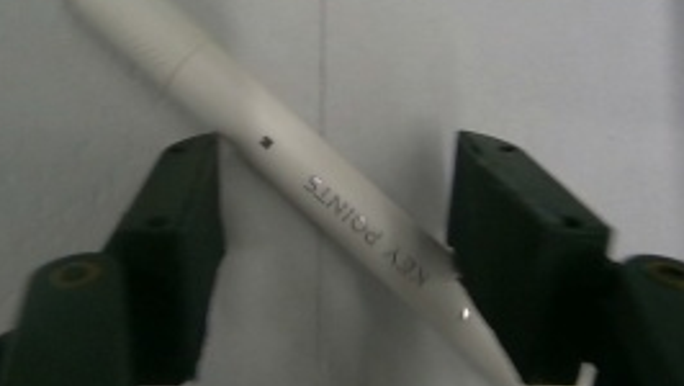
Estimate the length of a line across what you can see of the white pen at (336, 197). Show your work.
True size: about 1.3 cm
Opposite edges: (315, 222), (360, 172)
Size in the image = sqrt((360 - 315)^2 + (222 - 172)^2) = 67 px
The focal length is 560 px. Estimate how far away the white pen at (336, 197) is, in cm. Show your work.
Distance = focal length * true size / size in the image = 560 * 1.3 / 67 = 10.9 cm
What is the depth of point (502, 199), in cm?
7.6
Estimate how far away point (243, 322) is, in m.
0.110
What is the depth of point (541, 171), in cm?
8.0
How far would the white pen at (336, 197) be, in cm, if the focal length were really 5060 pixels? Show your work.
Distance = focal length * true size / size in the image = 5060 * 1.3 / 67 = 98.2 cm
